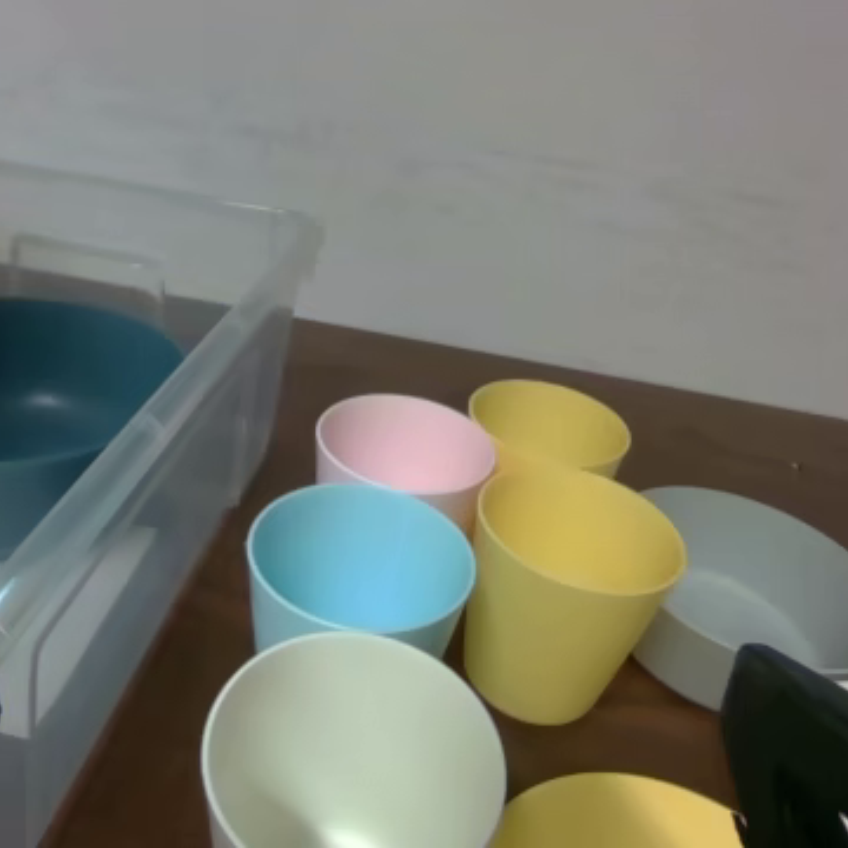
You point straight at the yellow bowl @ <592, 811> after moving 7.4 centimetres to the right and 13.2 centimetres down.
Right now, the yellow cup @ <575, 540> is 24.7 centimetres from the gripper tips.
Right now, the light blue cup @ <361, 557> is 20.2 centimetres from the gripper tips.
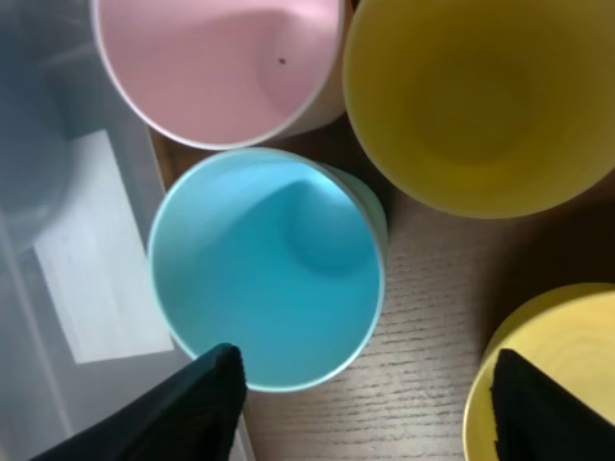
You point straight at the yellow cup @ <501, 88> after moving 5.9 centimetres to the right and 5.2 centimetres up.
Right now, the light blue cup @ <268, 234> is 11.4 centimetres from the gripper tips.
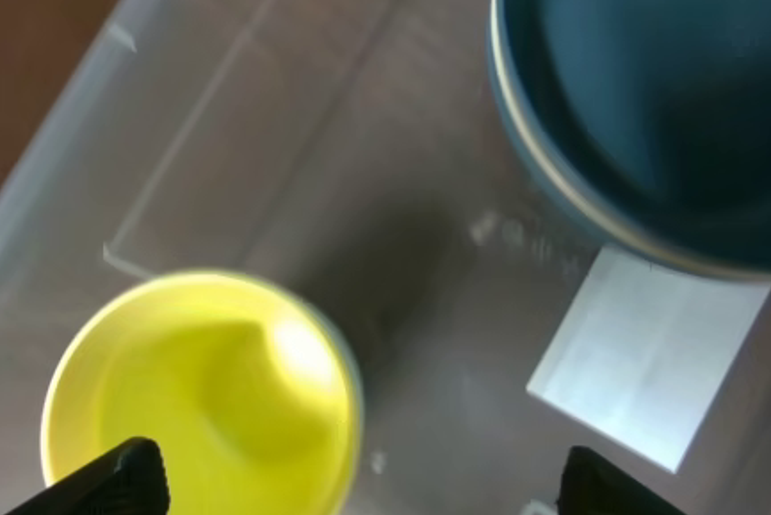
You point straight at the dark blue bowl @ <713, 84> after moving 14.5 centimetres to the right and 4.6 centimetres up.
